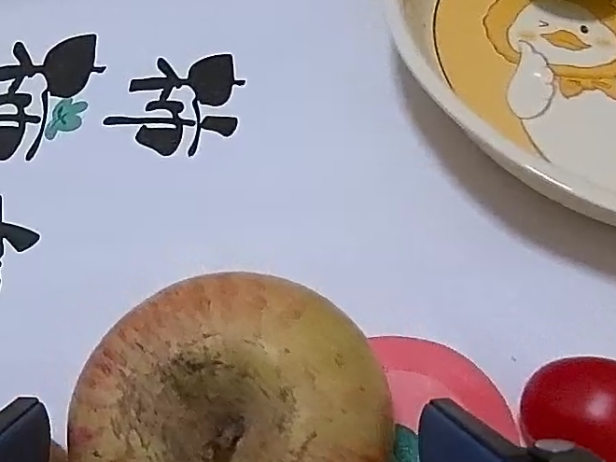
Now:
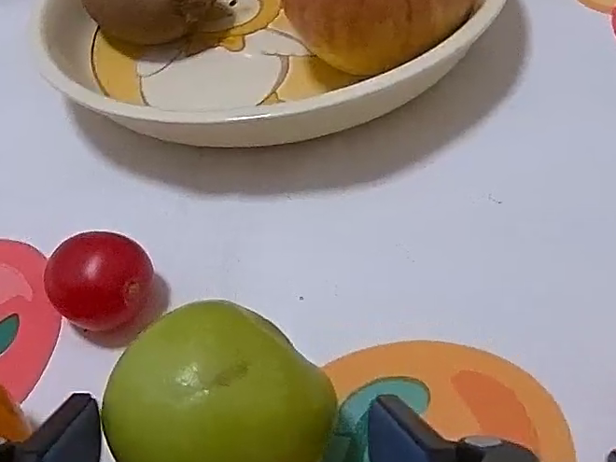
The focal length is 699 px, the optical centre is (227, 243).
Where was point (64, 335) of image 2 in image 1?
out of view
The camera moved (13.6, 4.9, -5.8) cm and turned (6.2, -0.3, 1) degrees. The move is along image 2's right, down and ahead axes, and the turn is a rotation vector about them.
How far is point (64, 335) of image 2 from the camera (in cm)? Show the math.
In image 1: out of view, so can't triangulate
Estimated depth: about 21.8 cm
